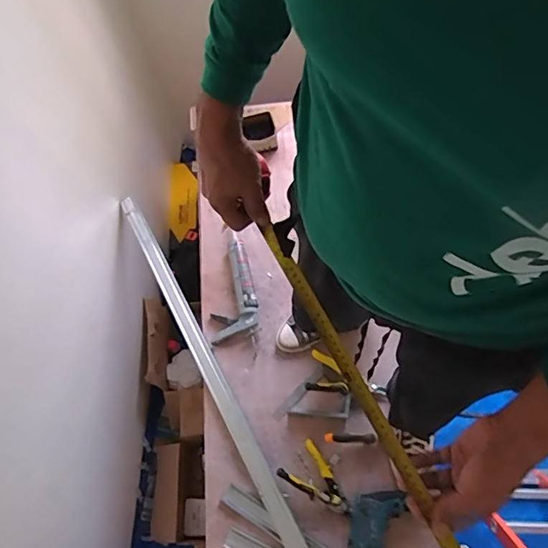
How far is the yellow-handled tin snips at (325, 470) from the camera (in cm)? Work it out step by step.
Edges: (307, 439), (347, 512)
True size ≈ 21.3 cm
Size in the image = √((347 - 307)² + (512 - 439)²) = 83 px
Focal length ≈ 500 px
Depth = focal length · true size / size in the image = 500 · 21.3 / 83 = 128.3 cm
